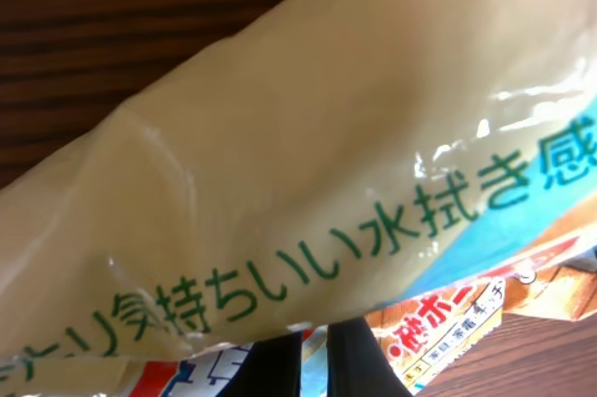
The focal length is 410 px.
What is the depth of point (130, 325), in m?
0.07
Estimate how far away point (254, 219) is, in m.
0.07
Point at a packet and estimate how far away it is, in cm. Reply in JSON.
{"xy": [382, 149], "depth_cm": 6.7}
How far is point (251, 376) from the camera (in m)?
0.06
